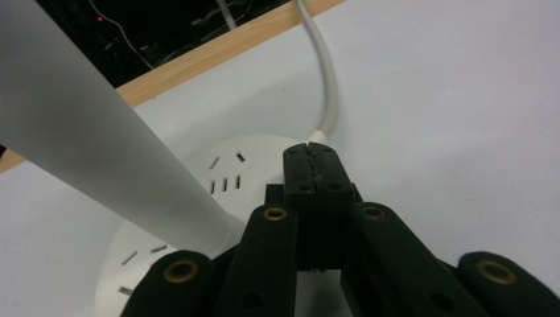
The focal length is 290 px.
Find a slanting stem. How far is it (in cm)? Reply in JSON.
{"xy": [99, 147], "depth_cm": 6.0}
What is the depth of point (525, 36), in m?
0.170
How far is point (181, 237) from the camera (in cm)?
8.7
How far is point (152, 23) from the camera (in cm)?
145.1
